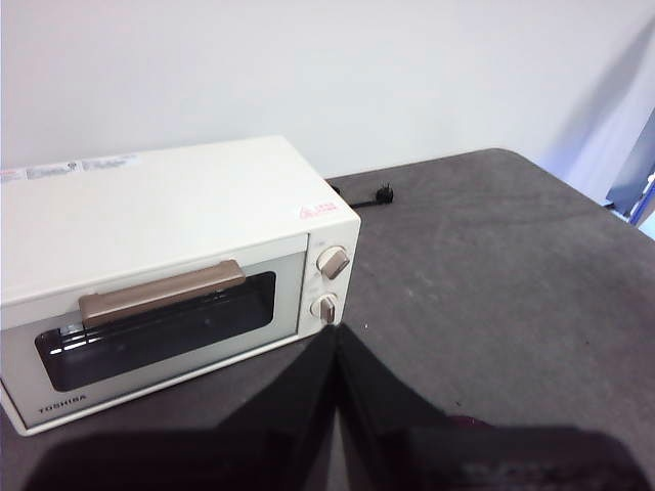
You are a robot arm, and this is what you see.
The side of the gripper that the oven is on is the left.
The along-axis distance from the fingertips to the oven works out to 27.4 cm.
